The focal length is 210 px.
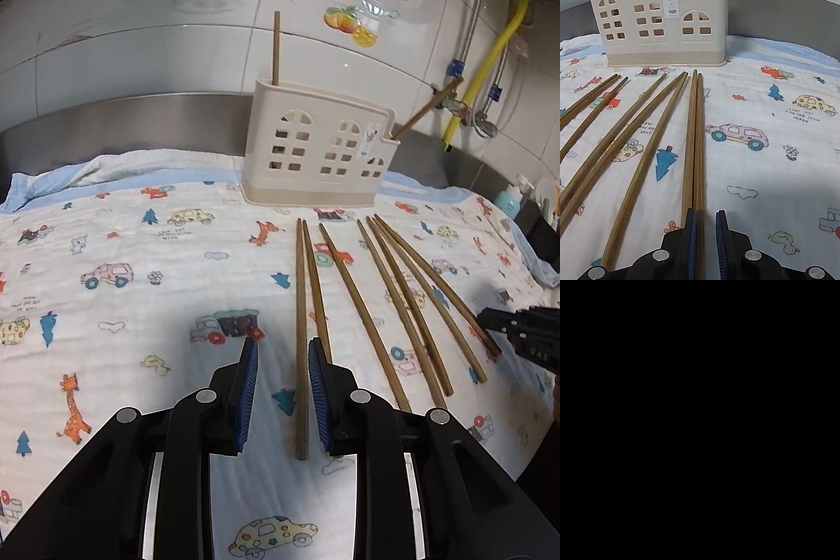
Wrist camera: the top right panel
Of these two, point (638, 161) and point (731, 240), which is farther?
point (638, 161)

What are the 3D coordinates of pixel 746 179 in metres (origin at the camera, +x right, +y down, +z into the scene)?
(0.035, 0.029, 0.151)

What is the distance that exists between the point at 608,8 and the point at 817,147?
0.309m

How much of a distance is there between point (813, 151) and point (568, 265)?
0.715 ft

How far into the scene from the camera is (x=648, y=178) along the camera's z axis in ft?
0.502

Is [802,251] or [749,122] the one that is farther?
[749,122]

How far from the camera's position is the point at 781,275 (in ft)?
0.194

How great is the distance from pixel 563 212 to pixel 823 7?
0.448 m

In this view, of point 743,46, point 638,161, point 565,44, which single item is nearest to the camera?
point 638,161

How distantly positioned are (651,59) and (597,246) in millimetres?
252

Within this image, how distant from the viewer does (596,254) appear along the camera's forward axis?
0.366ft

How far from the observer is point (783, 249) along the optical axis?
0.111 metres

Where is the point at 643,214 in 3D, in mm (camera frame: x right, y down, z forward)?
(-39, 51, 134)

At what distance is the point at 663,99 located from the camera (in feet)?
0.735

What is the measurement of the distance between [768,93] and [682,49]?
130 mm

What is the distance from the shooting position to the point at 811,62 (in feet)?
0.979

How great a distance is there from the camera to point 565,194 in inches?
5.61

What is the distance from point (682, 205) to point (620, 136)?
3.49 inches

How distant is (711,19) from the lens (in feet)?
0.755

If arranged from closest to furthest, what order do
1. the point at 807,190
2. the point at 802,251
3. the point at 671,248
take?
the point at 671,248, the point at 802,251, the point at 807,190

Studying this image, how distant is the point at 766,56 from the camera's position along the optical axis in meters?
0.304

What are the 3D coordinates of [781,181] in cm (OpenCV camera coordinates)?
(6.2, 3.0, 14.8)

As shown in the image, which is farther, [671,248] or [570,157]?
[570,157]
